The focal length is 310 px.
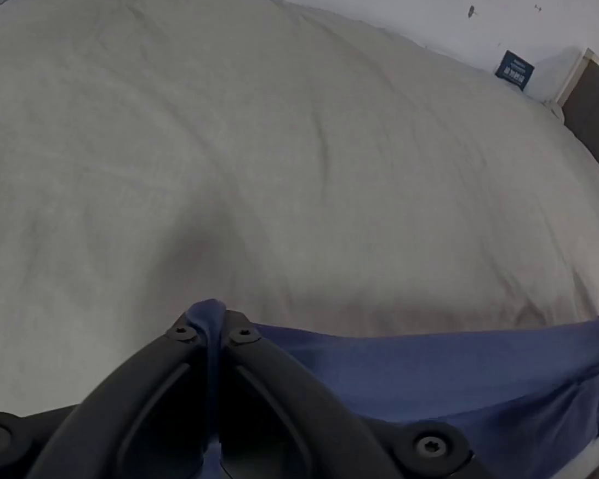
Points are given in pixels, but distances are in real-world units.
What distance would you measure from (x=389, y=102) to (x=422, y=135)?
0.086 m

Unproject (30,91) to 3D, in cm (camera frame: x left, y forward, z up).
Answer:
(34.7, 26.6, 18.4)

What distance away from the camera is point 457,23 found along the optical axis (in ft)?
2.721

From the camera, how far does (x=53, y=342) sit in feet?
0.574

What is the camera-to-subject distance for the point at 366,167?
37.9 centimetres

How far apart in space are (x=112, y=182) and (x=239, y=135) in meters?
0.154

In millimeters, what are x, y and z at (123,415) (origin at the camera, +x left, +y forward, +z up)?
(34, 53, -40)

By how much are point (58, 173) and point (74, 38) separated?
0.325 meters

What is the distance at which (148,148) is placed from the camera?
0.938ft

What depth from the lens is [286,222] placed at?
298 mm

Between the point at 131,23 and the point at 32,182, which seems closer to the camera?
the point at 32,182

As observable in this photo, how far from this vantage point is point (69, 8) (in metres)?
0.400

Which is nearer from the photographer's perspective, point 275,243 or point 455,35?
point 275,243

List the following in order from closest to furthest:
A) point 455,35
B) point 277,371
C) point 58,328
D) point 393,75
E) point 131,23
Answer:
point 277,371 < point 58,328 < point 131,23 < point 393,75 < point 455,35

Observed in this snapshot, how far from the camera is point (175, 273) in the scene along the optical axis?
23.8 centimetres

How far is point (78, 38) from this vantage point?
13.83 inches

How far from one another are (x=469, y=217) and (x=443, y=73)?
0.527m

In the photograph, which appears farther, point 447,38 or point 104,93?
point 447,38

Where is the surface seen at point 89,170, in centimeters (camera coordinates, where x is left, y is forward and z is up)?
(20.2, 25.0, 6.2)

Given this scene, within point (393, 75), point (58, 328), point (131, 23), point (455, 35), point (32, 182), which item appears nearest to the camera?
point (58, 328)

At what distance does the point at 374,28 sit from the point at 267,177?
76.4 cm

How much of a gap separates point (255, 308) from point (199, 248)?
6.9cm

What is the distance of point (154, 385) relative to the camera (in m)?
0.066
